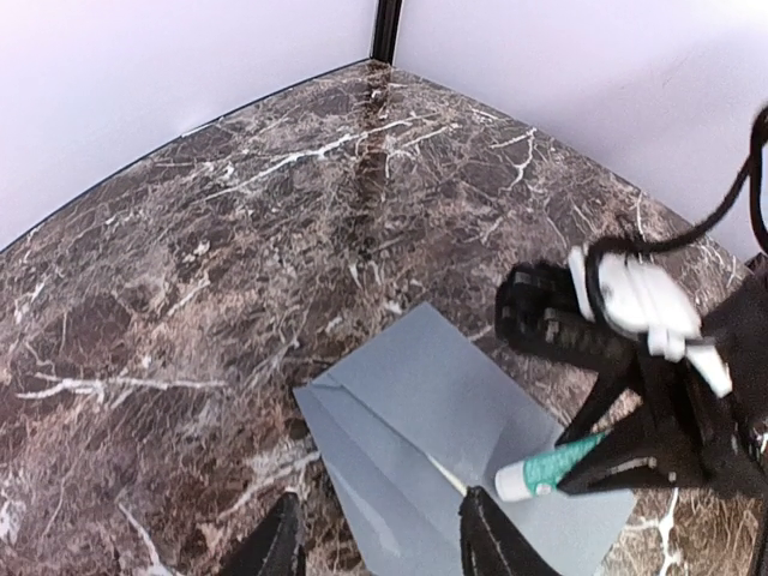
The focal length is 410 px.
Prompt: If the small white cap located at (510, 483) were pushed to the left in the image, would it end up nearer the photo's centre?
Response: Yes.

Prompt: Swiping the small white cap located at (510, 483) away from the gripper: right or left, from the camera's view?
Response: Right.

